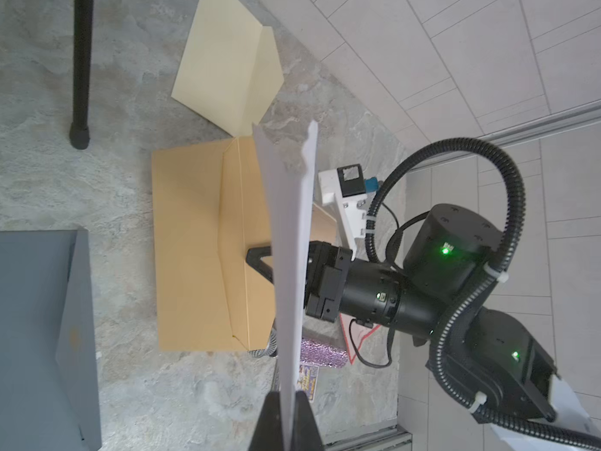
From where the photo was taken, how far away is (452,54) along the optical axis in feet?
1.945

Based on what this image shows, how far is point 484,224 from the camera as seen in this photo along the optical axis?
0.265 meters

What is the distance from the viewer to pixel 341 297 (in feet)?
0.877

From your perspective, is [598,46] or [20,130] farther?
[598,46]

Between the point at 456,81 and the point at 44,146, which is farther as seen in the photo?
the point at 456,81

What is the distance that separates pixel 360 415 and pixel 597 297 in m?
0.523

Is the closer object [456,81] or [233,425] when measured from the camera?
[233,425]

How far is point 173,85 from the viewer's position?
1.291 feet

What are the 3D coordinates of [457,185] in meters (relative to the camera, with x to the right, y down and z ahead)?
(0.434, -0.101, 0.826)

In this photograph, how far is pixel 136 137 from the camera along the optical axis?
35.3cm

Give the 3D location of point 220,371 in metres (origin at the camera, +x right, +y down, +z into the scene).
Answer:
(-0.115, 0.194, 0.397)

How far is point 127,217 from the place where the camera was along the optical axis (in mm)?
336

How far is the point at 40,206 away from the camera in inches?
11.06

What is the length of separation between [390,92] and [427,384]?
690 millimetres

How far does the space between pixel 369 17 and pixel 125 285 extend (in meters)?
0.583

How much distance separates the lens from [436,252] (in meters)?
0.251

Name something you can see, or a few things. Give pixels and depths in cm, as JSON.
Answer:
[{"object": "letter", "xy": [289, 257], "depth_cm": 7.0}]

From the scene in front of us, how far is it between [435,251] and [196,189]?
0.248 meters
